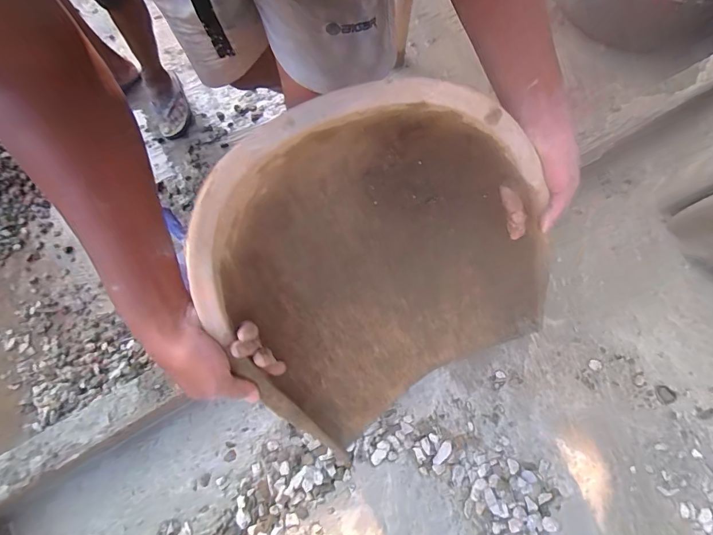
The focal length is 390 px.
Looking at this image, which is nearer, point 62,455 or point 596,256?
point 62,455

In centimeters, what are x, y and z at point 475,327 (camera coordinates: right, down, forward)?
(18.2, 9.0, 58.5)

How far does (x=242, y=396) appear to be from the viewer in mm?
413

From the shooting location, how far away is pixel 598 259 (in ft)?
2.589

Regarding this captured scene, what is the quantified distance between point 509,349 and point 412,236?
1.195 feet

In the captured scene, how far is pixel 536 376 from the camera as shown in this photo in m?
0.732

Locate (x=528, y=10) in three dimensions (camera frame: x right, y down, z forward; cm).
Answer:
(17.0, -25.3, 37.0)

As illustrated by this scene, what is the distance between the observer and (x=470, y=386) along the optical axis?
29.07 inches

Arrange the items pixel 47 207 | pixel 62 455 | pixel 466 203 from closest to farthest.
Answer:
pixel 466 203, pixel 62 455, pixel 47 207

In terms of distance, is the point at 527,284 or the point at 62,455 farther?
the point at 62,455

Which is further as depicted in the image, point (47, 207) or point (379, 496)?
point (47, 207)

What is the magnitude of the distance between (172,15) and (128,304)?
47.6 cm

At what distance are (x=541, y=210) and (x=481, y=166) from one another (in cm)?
9.5

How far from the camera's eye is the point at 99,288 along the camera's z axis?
1178mm

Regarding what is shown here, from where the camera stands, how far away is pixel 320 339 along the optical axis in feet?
1.770

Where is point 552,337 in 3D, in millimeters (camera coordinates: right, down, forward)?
(386, 136, 748)

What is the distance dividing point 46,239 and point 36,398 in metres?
0.469

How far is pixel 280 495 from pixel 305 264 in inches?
18.02

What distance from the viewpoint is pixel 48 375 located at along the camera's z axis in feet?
3.548

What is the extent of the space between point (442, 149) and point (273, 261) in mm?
257

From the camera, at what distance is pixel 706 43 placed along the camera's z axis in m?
1.104

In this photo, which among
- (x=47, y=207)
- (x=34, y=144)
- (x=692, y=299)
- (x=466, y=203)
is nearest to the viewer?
(x=34, y=144)

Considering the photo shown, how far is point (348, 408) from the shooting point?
55.0 centimetres
